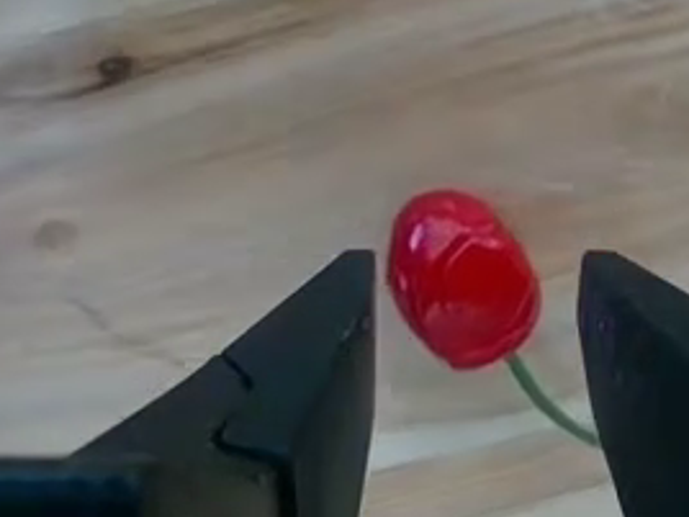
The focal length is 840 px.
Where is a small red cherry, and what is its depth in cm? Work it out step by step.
Location: (464, 279)
Endpoints: (428, 349), (541, 307)
Size in pixels = sqrt((541 - 428)**2 + (349 - 307)**2) = 121 px
Actual size ~ 1.8 cm
Depth = focal length * actual size / size in pixels = 840 * 1.8 / 121 = 12.5 cm
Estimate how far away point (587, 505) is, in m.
0.153
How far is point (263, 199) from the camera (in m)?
0.130
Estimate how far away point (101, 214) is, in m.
0.130
